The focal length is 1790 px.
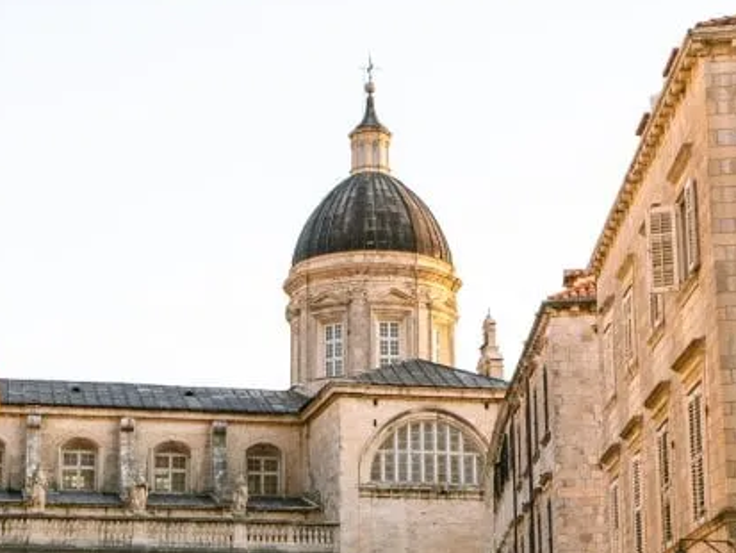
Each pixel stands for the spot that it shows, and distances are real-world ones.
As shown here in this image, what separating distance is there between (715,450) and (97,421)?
167 feet

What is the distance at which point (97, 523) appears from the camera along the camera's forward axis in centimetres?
6262

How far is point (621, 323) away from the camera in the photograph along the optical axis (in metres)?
31.5

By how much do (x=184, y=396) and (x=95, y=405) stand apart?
4.11 m

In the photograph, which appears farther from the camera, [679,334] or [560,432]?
[560,432]

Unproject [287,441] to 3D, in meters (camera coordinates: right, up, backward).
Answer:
(-3.28, -6.75, -72.76)

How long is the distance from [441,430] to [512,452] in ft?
56.4

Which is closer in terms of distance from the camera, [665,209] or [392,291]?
[665,209]

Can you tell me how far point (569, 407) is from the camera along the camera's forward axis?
40.3 m

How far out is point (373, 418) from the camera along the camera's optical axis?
220ft

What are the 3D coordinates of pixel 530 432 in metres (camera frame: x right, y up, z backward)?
(4.13, -3.98, -45.62)

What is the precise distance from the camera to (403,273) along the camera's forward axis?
7729 centimetres

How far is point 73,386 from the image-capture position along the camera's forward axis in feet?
240

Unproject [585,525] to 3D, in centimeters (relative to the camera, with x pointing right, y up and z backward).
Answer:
(485, -556, -3994)

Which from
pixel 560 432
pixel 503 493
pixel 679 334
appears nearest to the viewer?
pixel 679 334

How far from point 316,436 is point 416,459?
16.9ft

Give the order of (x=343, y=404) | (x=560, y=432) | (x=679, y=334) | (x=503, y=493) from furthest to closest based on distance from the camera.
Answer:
(x=343, y=404)
(x=503, y=493)
(x=560, y=432)
(x=679, y=334)

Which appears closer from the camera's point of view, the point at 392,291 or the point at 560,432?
the point at 560,432

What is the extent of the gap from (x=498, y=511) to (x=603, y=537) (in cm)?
1709

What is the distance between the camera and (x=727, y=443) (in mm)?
22583

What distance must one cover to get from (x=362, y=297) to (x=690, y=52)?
52.7 metres

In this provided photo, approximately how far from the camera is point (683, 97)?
83.1 ft

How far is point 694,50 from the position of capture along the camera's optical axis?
79.2 feet
